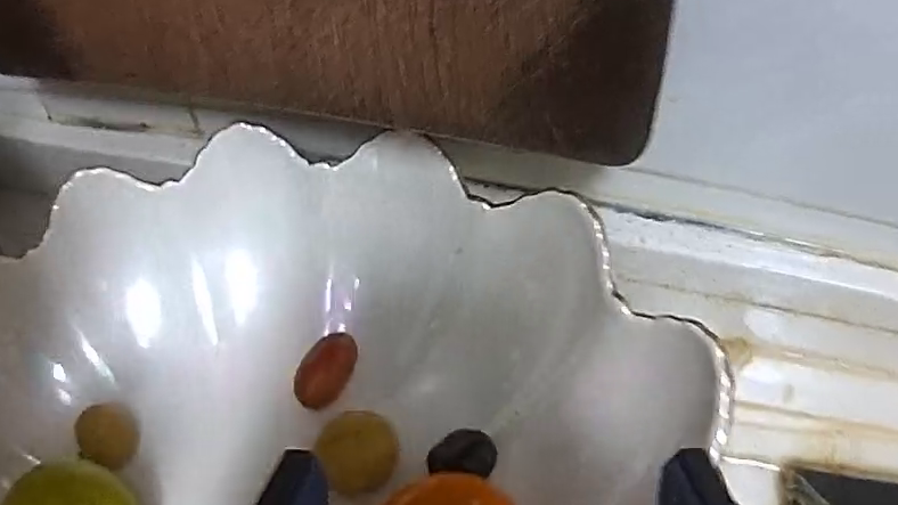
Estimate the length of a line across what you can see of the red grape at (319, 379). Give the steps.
Actual size ≈ 3.0 cm
Opposite edges: (303, 406), (348, 334)
Size in the image = √((348 − 303)² + (406 − 334)²) = 85 px
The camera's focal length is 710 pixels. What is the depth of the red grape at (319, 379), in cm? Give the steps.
Distance from the camera = focal length × actual size / size in the image = 710 × 3.0 / 85 = 25.1 cm
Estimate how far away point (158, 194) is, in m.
0.23
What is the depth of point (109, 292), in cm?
22.9
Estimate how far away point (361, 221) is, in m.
0.24
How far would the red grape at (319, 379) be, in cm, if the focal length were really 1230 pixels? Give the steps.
Distance from the camera = focal length × actual size / size in the image = 1230 × 3.0 / 85 = 43.4 cm
